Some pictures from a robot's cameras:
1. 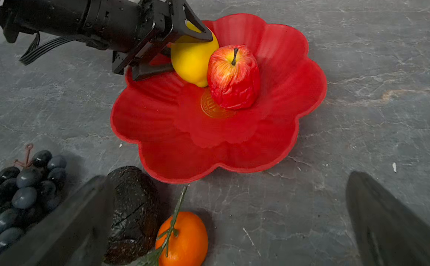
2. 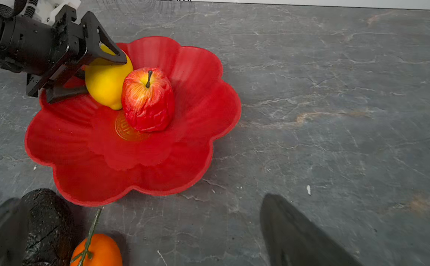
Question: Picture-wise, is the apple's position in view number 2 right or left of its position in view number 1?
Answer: left

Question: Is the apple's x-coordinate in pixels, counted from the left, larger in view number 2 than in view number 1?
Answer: no

